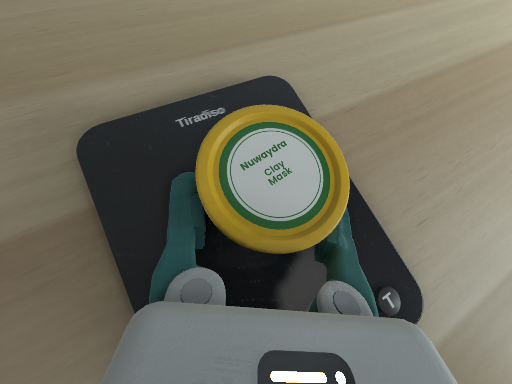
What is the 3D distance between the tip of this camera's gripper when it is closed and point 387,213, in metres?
0.124

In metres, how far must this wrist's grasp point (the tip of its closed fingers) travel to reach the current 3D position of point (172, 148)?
0.072

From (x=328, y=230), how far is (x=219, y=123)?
0.218ft

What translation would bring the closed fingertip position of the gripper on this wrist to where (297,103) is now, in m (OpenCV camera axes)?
(0.032, -0.079, 0.043)

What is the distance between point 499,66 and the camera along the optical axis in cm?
26.4

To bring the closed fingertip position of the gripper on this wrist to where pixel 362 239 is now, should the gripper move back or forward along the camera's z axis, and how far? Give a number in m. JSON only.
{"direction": "forward", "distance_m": 0.018}

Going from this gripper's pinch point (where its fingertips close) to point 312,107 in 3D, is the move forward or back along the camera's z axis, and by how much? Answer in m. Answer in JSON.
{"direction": "forward", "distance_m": 0.067}

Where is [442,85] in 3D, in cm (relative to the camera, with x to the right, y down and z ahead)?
(22.3, -12.7, 23.2)

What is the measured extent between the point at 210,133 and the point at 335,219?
66 millimetres

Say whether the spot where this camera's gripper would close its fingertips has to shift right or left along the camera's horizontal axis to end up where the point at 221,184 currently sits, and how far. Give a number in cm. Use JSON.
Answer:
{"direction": "left", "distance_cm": 1.8}

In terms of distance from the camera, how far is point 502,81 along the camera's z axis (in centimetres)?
25.5

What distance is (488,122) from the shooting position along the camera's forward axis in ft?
0.747

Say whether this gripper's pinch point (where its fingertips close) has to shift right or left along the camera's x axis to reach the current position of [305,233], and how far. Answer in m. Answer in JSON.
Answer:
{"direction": "right", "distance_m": 0.017}

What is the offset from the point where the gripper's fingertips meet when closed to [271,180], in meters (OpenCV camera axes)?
(0.004, -0.009, -0.038)

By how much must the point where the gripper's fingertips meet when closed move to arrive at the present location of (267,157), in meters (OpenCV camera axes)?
(0.002, -0.019, -0.035)

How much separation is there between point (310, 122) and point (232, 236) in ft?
0.216

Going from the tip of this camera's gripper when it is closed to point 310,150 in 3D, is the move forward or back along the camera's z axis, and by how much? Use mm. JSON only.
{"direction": "back", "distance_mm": 30}

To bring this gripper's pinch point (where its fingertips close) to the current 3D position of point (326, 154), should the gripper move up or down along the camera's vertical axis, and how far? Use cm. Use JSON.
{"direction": "up", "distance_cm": 2.2}

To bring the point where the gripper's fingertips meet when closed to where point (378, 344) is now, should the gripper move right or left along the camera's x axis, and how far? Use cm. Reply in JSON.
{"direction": "right", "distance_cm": 2.4}

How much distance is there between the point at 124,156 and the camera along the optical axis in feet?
0.424
